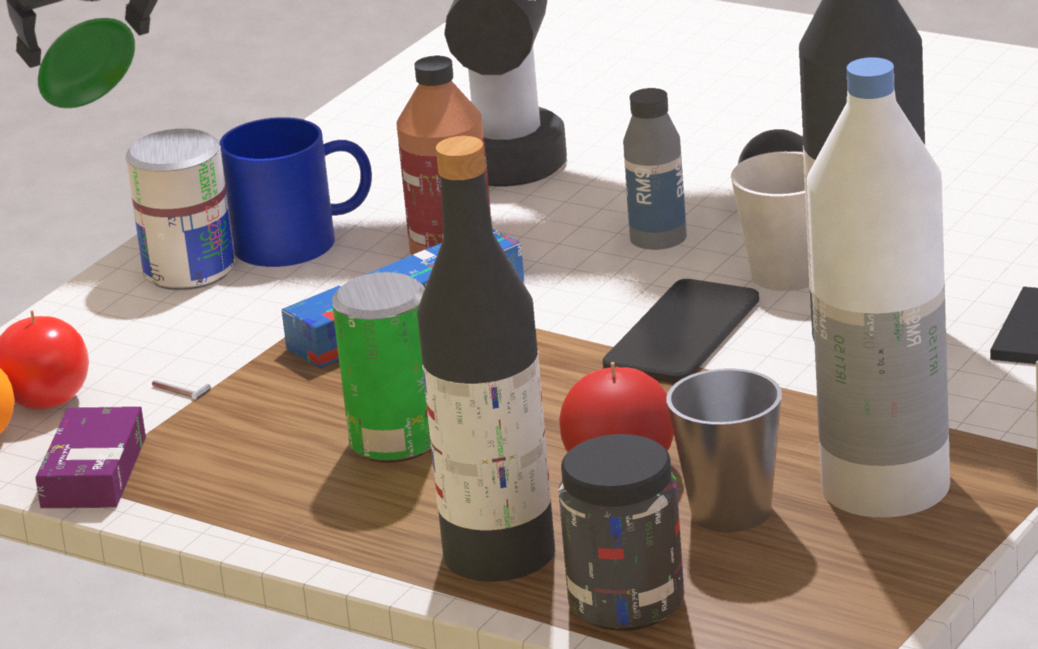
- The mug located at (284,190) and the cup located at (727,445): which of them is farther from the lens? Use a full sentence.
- Of the mug located at (284,190) and the cup located at (727,445), the one sitting further away is the mug.
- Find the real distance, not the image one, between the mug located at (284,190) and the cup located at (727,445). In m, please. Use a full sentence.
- From the mug located at (284,190) to the cup located at (727,445) it is 0.57 m.
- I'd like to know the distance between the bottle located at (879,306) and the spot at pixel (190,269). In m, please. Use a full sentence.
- The real-world distance between the bottle located at (879,306) and the spot at pixel (190,269) is approximately 0.67 m.
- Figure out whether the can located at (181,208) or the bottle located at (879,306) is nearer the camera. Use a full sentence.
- The bottle located at (879,306) and the can located at (181,208) differ in depth, and the closer of them is the bottle.
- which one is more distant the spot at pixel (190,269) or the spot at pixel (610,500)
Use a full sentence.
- In this photo, of the spot at pixel (190,269) and the spot at pixel (610,500), the more distant one is the spot at pixel (190,269).
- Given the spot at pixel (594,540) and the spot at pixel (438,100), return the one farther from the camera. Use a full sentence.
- Comparing the spot at pixel (594,540) with the spot at pixel (438,100), the object at greater depth is the spot at pixel (438,100).
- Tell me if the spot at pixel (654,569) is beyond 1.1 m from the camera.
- Yes
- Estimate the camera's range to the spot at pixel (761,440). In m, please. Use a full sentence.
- The camera's distance to the spot at pixel (761,440) comes out to 2.26 m.
